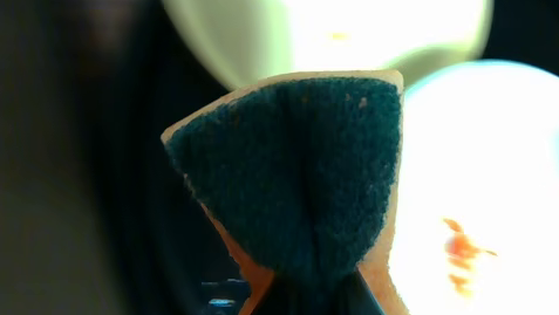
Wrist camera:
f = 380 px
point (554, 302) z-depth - 20.5cm
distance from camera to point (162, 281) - 18.0cm
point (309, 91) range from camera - 7.7cm
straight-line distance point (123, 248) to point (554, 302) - 23.3cm
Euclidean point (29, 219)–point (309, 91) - 15.2cm
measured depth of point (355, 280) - 7.8cm
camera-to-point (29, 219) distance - 17.3cm
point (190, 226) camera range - 18.4cm
